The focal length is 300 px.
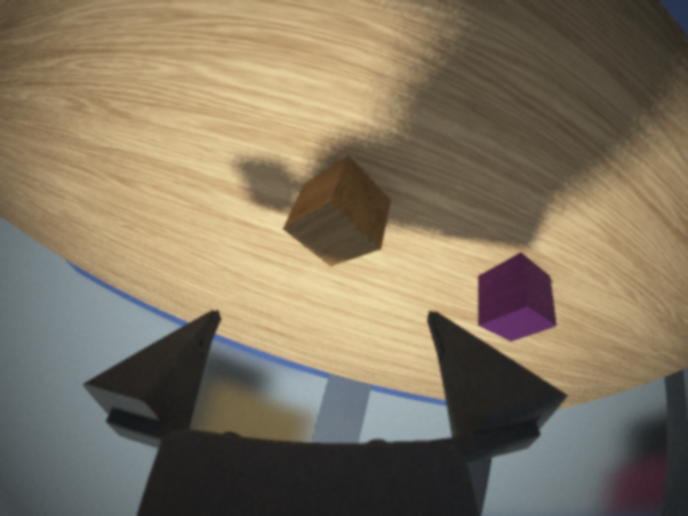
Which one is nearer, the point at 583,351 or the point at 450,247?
the point at 450,247

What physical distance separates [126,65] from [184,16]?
49 millimetres

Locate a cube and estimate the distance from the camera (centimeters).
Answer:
(516,298), 14.0 centimeters

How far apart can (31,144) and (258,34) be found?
0.949 ft

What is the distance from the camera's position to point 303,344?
0.389 metres

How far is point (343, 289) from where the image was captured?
233 millimetres

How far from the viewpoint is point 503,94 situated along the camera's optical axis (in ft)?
0.286

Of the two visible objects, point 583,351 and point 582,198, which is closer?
point 582,198

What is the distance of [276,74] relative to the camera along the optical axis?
4.04 inches

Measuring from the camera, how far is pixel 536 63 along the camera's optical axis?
0.073 meters

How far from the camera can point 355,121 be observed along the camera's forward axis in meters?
0.115

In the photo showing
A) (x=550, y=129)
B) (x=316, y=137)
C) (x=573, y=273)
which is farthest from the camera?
(x=573, y=273)

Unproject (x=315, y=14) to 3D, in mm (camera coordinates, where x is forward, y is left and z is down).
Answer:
(80, 10, -85)

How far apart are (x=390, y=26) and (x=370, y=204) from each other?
75 mm

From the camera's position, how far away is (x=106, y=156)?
0.163 meters

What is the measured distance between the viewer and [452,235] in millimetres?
156

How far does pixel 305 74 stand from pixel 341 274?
14.3 cm

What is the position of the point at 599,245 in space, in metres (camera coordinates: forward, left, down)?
(0.126, -0.145, -0.007)
